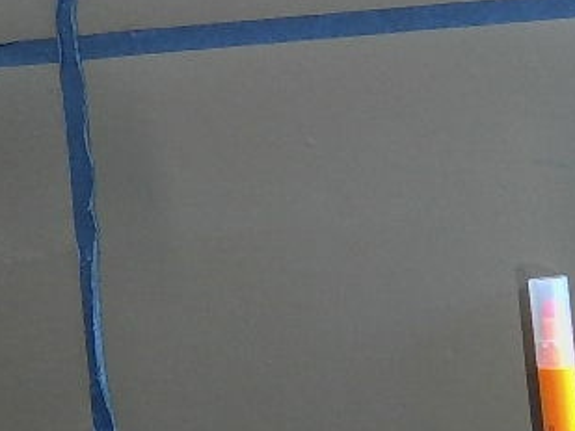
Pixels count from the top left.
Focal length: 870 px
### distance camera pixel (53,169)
approx. 35.9 cm

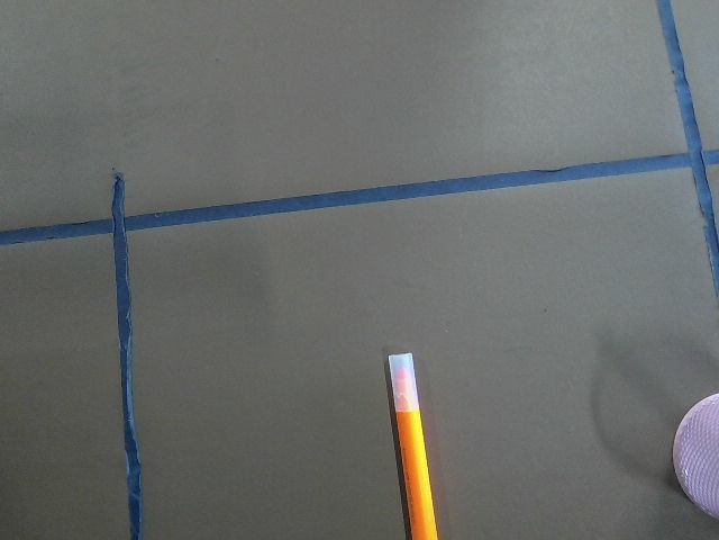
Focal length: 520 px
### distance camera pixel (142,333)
approx. 35.3 cm

